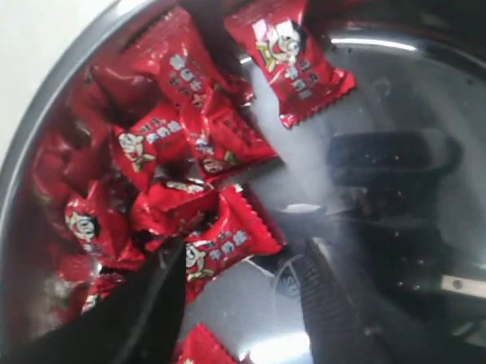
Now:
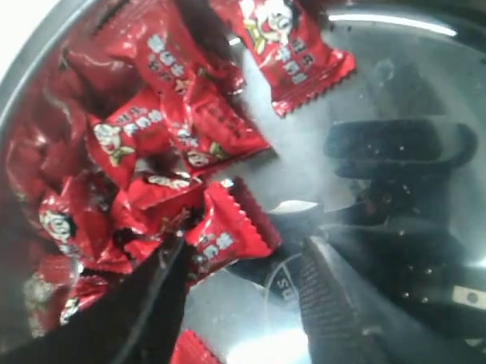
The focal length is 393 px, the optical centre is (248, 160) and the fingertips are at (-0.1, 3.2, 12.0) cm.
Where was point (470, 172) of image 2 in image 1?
[457, 179]
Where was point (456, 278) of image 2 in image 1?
[443, 268]
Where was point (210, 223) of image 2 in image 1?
[226, 221]
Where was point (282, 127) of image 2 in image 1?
[289, 137]
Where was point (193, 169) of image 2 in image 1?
[208, 175]
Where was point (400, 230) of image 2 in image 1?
[395, 231]
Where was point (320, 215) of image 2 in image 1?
[322, 217]
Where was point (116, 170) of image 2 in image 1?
[137, 175]
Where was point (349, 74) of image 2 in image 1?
[350, 91]
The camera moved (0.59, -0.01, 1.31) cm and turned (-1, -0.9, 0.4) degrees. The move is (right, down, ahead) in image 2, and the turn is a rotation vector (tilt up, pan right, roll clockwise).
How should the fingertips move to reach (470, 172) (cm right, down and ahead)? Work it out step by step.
In image 1: (457, 179)
Lens distortion: small
With the camera's turn undone = (457, 179) rotated by (1, 0.9, -0.4) degrees = (465, 171)
Parallax in x = 465 - 470 = -5 px, too small to triangulate
Estimated depth ≈ 11.2 cm
Right of the camera = (x - centre x) · depth / focal length = (470 - 248) · 11.2 / 393 = 6.3 cm
Down from the camera = (y - centre y) · depth / focal length = (172 - 160) · 11.2 / 393 = 0.3 cm
From the fingertips = (right, down, depth) - fingertips = (6.3, 0.3, 11.2) - (-0.1, 3.2, 12.0) = (6.4, -2.9, -0.8) cm
Would the fingertips close on that exact spot? no
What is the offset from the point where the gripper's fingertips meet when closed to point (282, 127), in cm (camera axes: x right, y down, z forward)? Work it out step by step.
In image 1: (289, 137)
Lens distortion: small
With the camera's turn undone = (289, 137) rotated by (1, 0.9, -0.4) degrees = (295, 130)
Parallax in x = 295 - 282 = 13 px
Pixels from centre = 295 - 248 = 47 px
Depth = (focal length · move right - pixels from centre · move ahead) / parallax = (393 · 0.59 - 47 · 1.31) / 13 = (231.87 - 61.57) / 13 = 170.3 / 13 = 13.1 cm
Right of the camera = (x - centre x) · depth / focal length = (282 - 248) · 13.1 / 393 = 1.1 cm
Down from the camera = (y - centre y) · depth / focal length = (127 - 160) · 13.1 / 393 = -1.1 cm
From the fingertips = (right, down, depth) - fingertips = (1.1, -1.1, 13.1) - (-0.1, 3.2, 12.0) = (1.2, -4.3, 1.1) cm
Would the fingertips close on that exact spot? no
